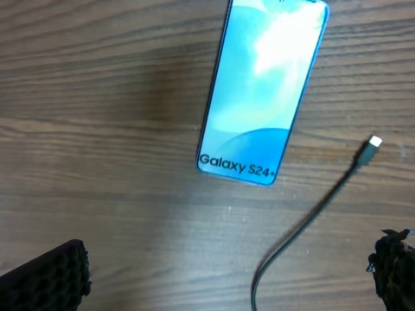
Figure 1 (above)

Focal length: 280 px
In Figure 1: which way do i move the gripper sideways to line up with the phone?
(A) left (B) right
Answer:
(B)
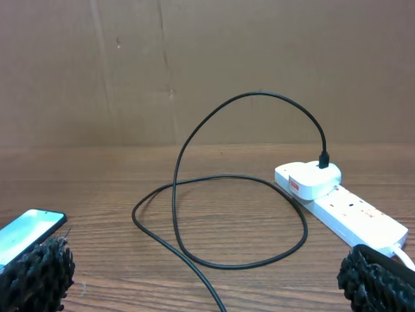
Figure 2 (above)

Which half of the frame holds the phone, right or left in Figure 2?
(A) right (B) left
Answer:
(B)
